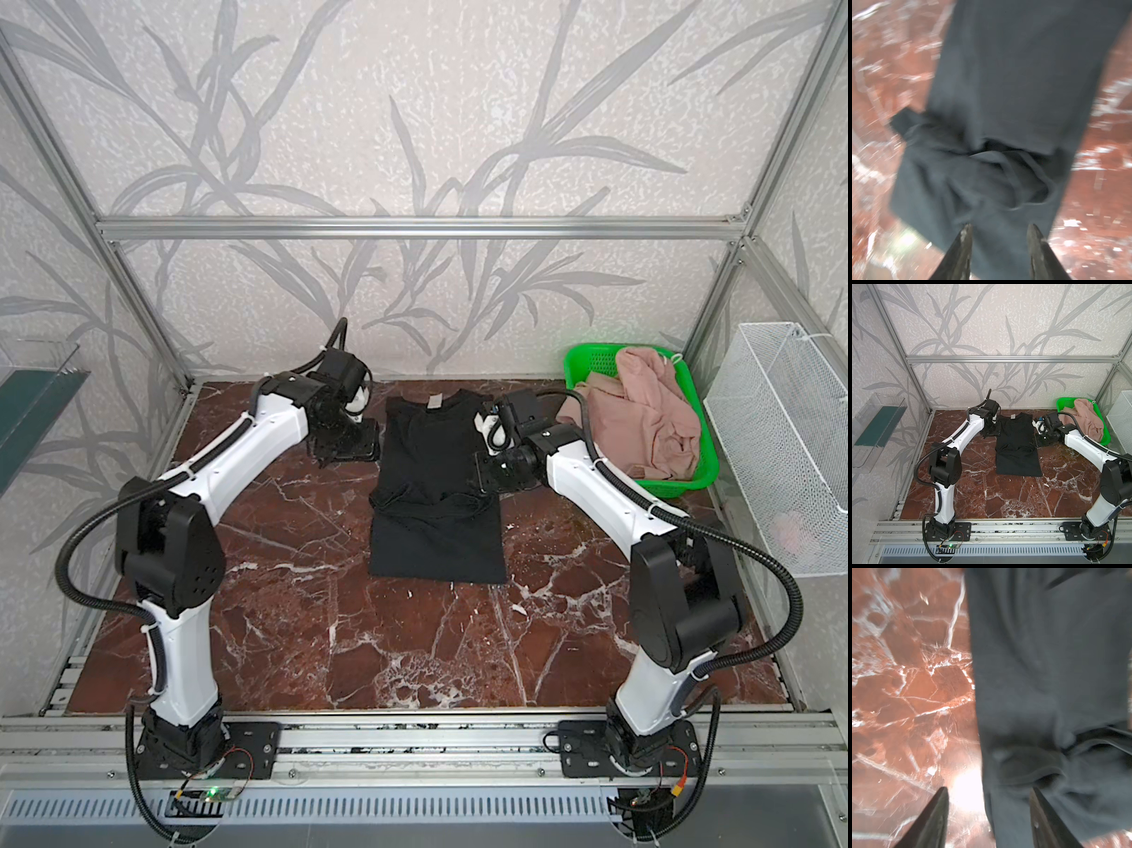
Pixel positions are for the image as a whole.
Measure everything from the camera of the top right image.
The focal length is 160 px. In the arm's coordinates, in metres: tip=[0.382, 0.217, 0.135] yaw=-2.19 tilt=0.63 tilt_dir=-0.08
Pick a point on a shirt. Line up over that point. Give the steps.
Shirt: at (1021, 72)
Spot straight below the gripper: (1021, 196)
Error right in the image: about -0.005 m
Error up in the image: about 0.143 m
Image right, in the arm's axes = (cos(yaw), sin(yaw)) = (cos(-2.19), sin(-2.19)) = (-0.580, -0.814)
Image up, in the arm's axes = (-sin(yaw), cos(yaw)) = (0.814, -0.580)
Move = error right * image right + error up * image up = -0.005 * (-0.580, -0.814) + 0.143 * (0.814, -0.580) = (0.119, -0.079) m
New position = tip + move = (0.382, 0.217) + (0.119, -0.079) = (0.501, 0.138) m
Length of the move = sqrt(0.119^2 + (-0.079)^2) = 0.143 m
Already lined up (within 0.02 m)? 0.143 >= 0.02, so no
